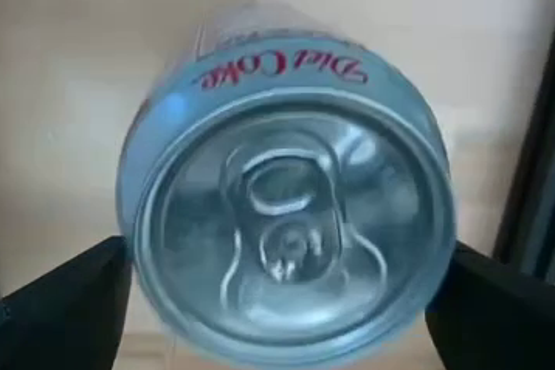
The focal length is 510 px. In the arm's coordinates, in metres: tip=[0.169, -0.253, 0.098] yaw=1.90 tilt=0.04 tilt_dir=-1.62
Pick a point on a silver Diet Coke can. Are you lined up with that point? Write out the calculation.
Silver Diet Coke can: pixel (284, 225)
Going straight down, the gripper lands at: (284, 262)
Error right in the image ≈ -0.001 m
Error up in the image ≈ 0.016 m
Image right, in the arm's axes = (cos(yaw), sin(yaw)) = (cos(1.90), sin(1.90)) = (-0.323, 0.946)
Image up, in the arm's axes = (-sin(yaw), cos(yaw)) = (-0.946, -0.323)
Move = error right * image right + error up * image up = -0.001 * (-0.323, 0.946) + 0.016 * (-0.946, -0.323) = (-0.015, -0.006) m
New position = tip + move = (0.169, -0.253) + (-0.015, -0.006) = (0.154, -0.259) m
Distance to move = sqrt((-0.015)^2 + (-0.006)^2) = 0.016 m
Lined up (within 0.02 m)? 0.016 < 0.02, so yes
